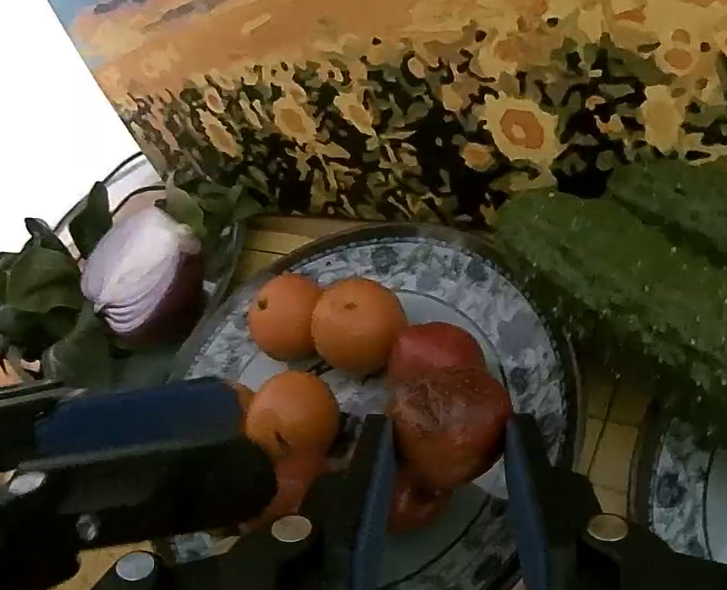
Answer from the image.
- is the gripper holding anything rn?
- Yes, it has a round reddish fruit, possibly an apple, between its jaws.
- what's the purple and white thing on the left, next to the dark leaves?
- It looks like a cut red onion.
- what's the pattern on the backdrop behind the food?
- yellow sunflowers in a field
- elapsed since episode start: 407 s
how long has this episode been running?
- It's been running for 407 s.
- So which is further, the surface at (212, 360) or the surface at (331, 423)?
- The surface at (212, 360) is deeper.
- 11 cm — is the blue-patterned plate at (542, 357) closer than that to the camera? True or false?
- false
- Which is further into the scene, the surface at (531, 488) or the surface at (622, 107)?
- The more distant is the surface at (622, 107).
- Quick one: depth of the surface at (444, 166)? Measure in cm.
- Its depth is about 20.9 cm.
